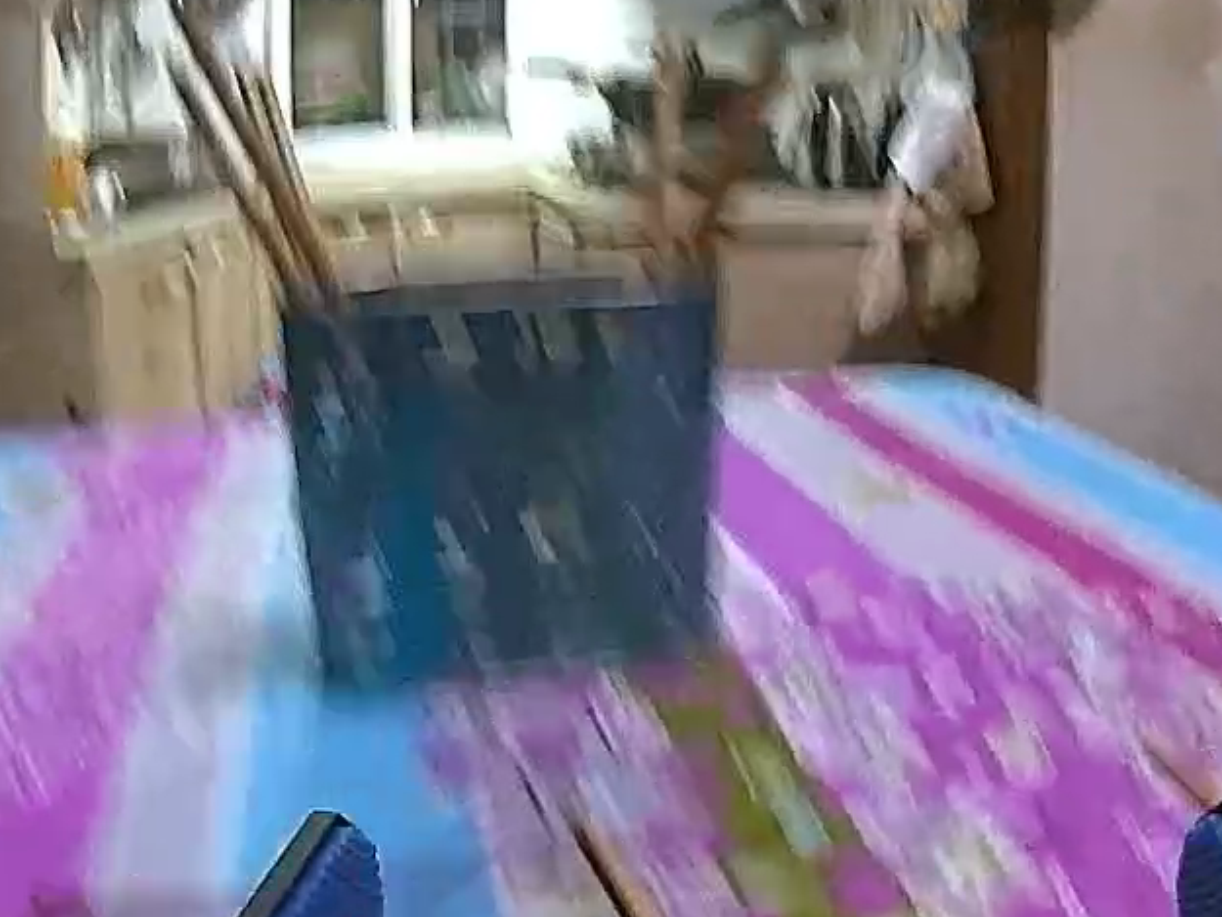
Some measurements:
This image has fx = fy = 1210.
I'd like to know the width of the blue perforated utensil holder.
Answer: About 13.9 centimetres, judging by the image.
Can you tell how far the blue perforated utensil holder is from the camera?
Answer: Approximately 37.5 centimetres.
